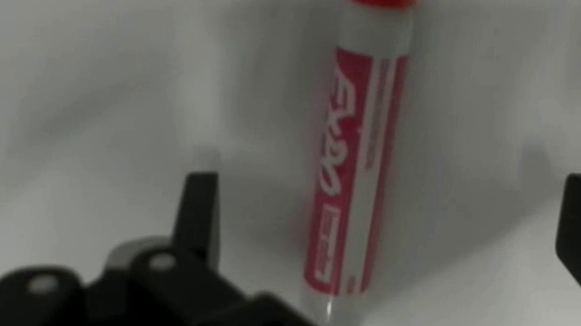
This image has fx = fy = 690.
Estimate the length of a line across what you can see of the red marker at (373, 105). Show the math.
Real size ≈ 1.5 cm
Endpoints: (330, 98), (398, 110)
Size in pixels = √((398 - 330)² + (110 - 98)²) = 69 px
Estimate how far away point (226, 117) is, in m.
0.166
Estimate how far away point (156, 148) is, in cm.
16.8
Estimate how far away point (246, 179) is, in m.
0.173
